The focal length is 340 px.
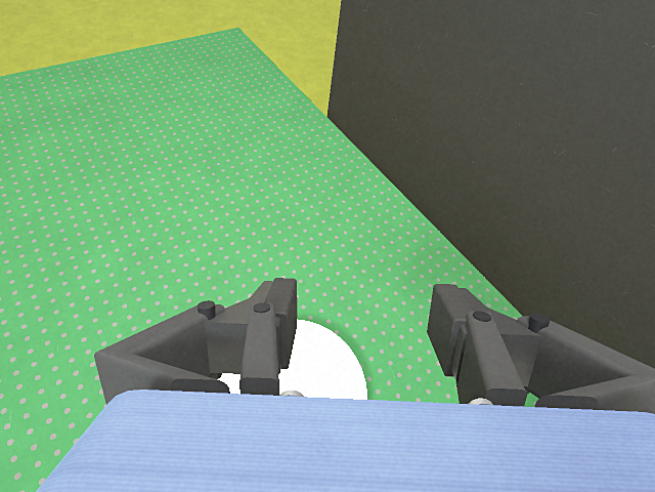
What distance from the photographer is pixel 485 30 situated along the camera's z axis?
62.3cm

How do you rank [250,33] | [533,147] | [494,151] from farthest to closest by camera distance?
[250,33] → [494,151] → [533,147]

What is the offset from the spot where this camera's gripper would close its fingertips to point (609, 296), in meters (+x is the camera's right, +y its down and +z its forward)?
(0.518, 0.075, 0.531)

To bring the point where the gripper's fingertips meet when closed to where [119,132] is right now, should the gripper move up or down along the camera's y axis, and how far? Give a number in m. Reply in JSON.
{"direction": "up", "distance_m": 0.204}

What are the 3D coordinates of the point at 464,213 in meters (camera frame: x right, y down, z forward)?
(0.340, -0.080, 0.856)

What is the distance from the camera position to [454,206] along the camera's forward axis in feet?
2.859

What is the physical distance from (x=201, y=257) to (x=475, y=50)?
0.625m

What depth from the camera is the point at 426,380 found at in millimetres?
396

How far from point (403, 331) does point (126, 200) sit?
0.420 m

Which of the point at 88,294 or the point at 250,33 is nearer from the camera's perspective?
the point at 88,294

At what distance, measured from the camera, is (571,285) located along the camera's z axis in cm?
70.1

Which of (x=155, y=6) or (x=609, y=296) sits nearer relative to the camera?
(x=609, y=296)

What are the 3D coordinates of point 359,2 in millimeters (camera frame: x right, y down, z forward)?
(78, -592, 839)

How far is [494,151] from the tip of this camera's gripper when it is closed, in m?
0.717

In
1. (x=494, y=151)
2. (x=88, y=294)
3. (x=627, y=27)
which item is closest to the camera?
(x=88, y=294)

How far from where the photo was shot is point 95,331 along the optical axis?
15.22 inches

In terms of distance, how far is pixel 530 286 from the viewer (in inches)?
30.94

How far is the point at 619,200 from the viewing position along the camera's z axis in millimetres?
565

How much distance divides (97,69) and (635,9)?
85.4 cm

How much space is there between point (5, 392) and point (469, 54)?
2.801ft

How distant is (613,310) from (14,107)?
1113 mm

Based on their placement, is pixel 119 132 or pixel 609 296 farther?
pixel 609 296

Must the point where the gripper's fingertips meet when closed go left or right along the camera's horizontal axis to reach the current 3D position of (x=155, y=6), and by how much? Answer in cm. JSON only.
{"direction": "left", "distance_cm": 104.8}

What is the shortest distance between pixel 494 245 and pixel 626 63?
1.386 ft

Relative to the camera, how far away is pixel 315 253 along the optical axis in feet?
1.552

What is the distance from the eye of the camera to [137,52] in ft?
2.237

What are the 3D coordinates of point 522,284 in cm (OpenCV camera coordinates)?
(45.4, 8.9, 80.3)
